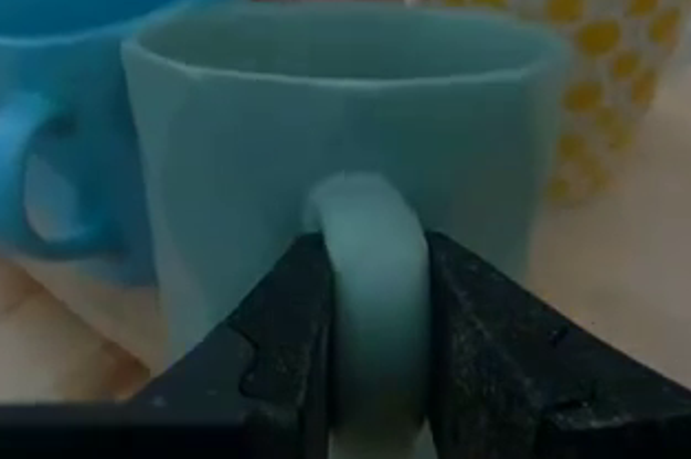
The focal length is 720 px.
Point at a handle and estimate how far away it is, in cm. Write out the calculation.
Pixel: (356, 208)
Edges: (357, 172), (397, 452)
Size in the image = √((397 − 357)² + (452 − 172)²) = 283 px
True size ≈ 4.0 cm
Depth = focal length × true size ÷ size in the image = 720 × 4.0 ÷ 283 = 10.2 cm
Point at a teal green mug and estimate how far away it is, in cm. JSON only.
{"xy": [345, 120], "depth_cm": 10.8}
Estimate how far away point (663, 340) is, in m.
0.21
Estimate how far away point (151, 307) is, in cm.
22.7
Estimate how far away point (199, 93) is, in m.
0.11
